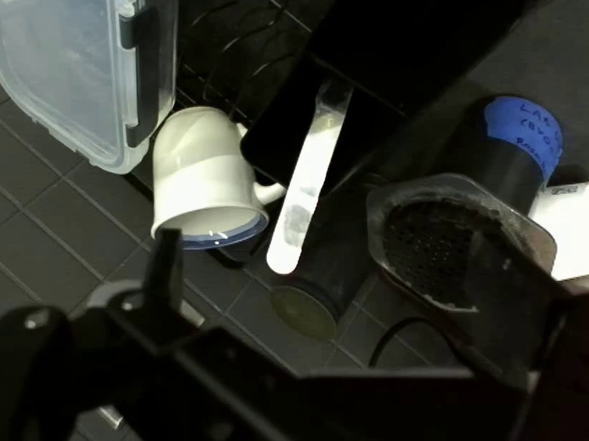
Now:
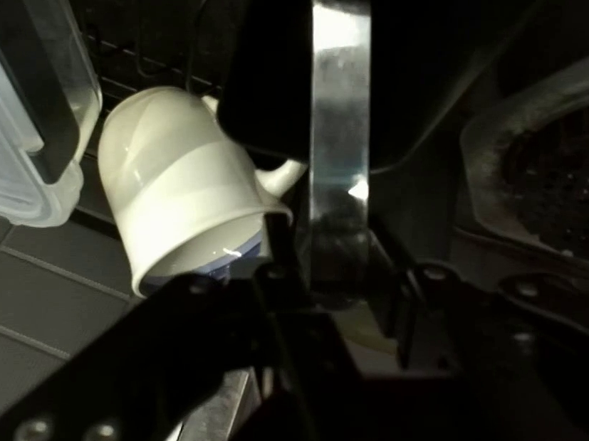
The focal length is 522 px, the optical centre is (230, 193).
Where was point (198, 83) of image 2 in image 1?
[238, 114]
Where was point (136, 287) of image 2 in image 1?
[153, 232]
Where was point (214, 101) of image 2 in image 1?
[243, 129]
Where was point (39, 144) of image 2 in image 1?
[135, 123]
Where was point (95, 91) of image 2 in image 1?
[172, 97]
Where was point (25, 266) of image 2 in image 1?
[77, 195]
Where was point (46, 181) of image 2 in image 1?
[129, 144]
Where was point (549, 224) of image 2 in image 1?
[400, 262]
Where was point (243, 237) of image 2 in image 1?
[230, 225]
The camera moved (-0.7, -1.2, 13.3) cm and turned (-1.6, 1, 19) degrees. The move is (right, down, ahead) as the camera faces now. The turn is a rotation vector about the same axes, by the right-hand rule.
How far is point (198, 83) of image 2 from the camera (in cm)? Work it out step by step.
Match in image 1: (238, 114)
Lens distortion: small
Corrected for the turn = (238, 114) rotated by (1.6, -1, -19) degrees = (200, 102)
Shift in y = 102 − 83 = 19 px
Pixels from centre = 102 − 193 = -91 px
Depth = (focal length × move down − pixels from centre × move ahead) ÷ shift = (522 × (-1.2) − (-91) × 13.3) ÷ 19 = (-626.4 − (-1210.3)) ÷ 19 = 583.9 ÷ 19 = 30.7 cm
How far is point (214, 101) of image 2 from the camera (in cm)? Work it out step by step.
Match in image 1: (243, 129)
Lens distortion: small
Corrected for the turn = (243, 129) rotated by (1.6, -1, -19) degrees = (210, 115)
Shift in y = 115 − 101 = 14 px
Pixels from centre = 115 − 193 = -78 px
Depth = (focal length × move down − pixels from centre × move ahead) ÷ shift = (522 × (-1.2) − (-78) × 13.3) ÷ 14 = (-626.4 − (-1037.4)) ÷ 14 = 411 ÷ 14 = 29.4 cm
